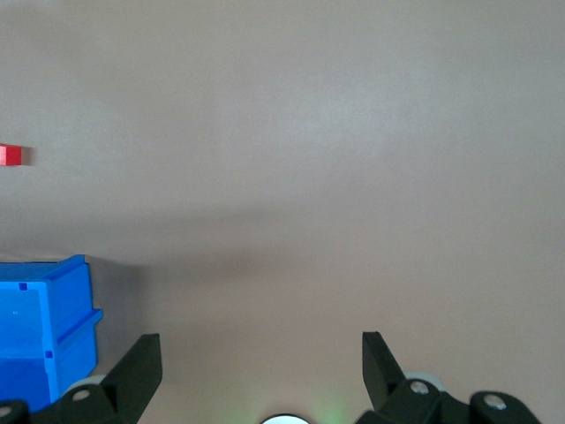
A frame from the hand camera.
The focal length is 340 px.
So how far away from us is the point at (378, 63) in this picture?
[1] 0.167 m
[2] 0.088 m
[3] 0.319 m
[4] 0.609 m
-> 4
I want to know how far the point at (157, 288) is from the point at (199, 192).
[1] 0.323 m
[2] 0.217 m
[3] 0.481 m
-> 2
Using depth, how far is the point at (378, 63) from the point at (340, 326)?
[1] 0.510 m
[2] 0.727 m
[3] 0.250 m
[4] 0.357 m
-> 1
